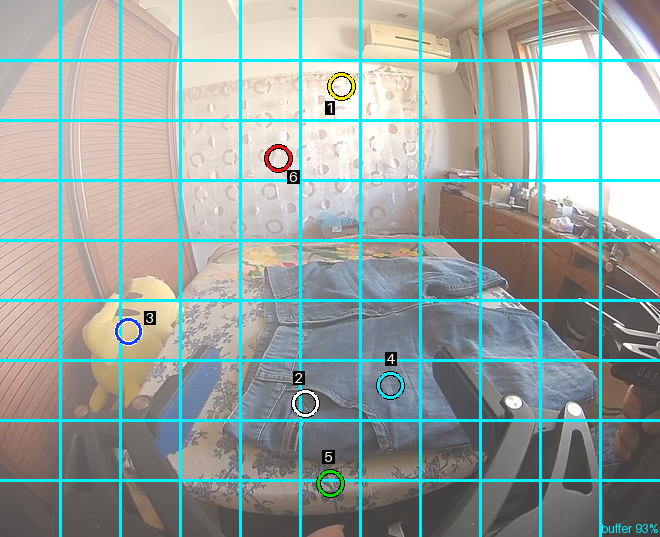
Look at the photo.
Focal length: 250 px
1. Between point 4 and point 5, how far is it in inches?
I'd say 5.2 inches.
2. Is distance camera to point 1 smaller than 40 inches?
No
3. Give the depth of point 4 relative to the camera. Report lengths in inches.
About 10.6 inches.
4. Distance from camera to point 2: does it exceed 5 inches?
Yes
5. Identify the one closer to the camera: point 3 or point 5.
The nearer one is point 5.
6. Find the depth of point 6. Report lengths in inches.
It's about 77.0 inches away.
